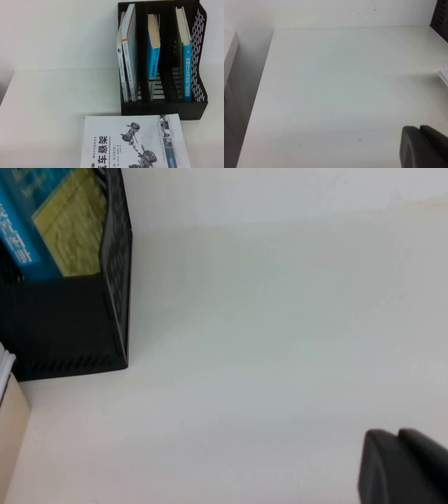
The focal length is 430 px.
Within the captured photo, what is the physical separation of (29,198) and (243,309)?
199 millimetres

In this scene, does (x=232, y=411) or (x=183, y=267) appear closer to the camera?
(x=232, y=411)

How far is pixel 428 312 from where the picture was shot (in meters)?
0.40

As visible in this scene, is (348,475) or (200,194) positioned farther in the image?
(200,194)

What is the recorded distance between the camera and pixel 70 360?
341 mm

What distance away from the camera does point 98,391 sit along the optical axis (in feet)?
1.12

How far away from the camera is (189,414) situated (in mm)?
319

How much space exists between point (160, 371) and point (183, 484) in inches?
4.08

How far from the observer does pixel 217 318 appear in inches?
15.94

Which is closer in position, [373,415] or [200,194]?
[373,415]

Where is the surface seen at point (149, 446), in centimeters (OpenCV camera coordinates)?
(-5.2, 7.7, 30.0)

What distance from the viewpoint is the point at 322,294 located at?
1.402 feet

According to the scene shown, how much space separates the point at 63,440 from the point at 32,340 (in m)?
0.08

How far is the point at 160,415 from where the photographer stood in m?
0.32

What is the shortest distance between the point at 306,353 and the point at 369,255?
0.578 feet

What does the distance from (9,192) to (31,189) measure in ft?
0.12

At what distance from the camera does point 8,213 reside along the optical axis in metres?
0.28

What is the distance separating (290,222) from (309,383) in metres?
0.27

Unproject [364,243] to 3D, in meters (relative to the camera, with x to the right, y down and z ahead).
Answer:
(0.159, -0.104, 0.498)

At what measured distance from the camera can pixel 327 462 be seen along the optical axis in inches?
11.43

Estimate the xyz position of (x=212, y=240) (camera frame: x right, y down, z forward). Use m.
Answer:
(-0.014, -0.114, 0.518)
